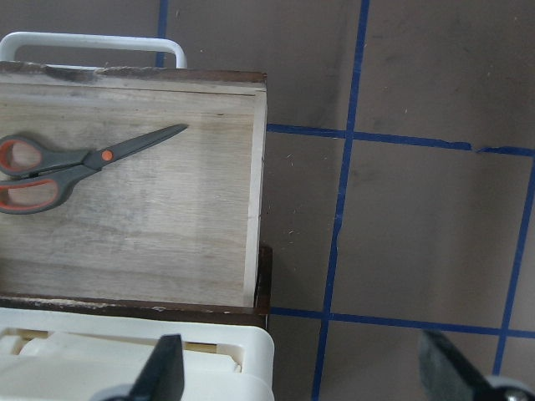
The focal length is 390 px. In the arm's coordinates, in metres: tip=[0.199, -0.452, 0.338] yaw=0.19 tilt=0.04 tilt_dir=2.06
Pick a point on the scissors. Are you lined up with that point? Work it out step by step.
Scissors: pixel (47, 175)
Spot straight below the gripper: (284, 230)
Gap right in the image ≈ -0.228 m
Gap up in the image ≈ 0.076 m
Image right, in the arm's axes = (cos(yaw), sin(yaw)) = (cos(0.19), sin(0.19)) = (0.982, 0.189)
Image up, in the arm's axes = (-sin(yaw), cos(yaw)) = (-0.189, 0.982)
Move = gap right × image right + gap up × image up = -0.228 × (0.982, 0.189) + 0.076 × (-0.189, 0.982) = (-0.238, 0.032) m
New position = tip + move = (0.199, -0.452) + (-0.238, 0.032) = (-0.039, -0.420) m
Length of the move = √((-0.238)² + 0.032²) = 0.240 m
Lined up (within 0.02 m)? 0.240 ≥ 0.02, so no
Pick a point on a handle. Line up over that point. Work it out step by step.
Handle: pixel (38, 194)
Spot straight below the gripper: (284, 230)
Gap right in the image ≈ -0.242 m
Gap up in the image ≈ 0.058 m
Image right, in the arm's axes = (cos(yaw), sin(yaw)) = (cos(0.19), sin(0.19)) = (0.982, 0.189)
Image up, in the arm's axes = (-sin(yaw), cos(yaw)) = (-0.189, 0.982)
Move = gap right × image right + gap up × image up = -0.242 × (0.982, 0.189) + 0.058 × (-0.189, 0.982) = (-0.249, 0.011) m
New position = tip + move = (0.199, -0.452) + (-0.249, 0.011) = (-0.050, -0.441) m
Length of the move = √((-0.249)² + 0.011²) = 0.249 m
Lined up to begin with (within 0.02 m)? 0.249 ≥ 0.02, so no
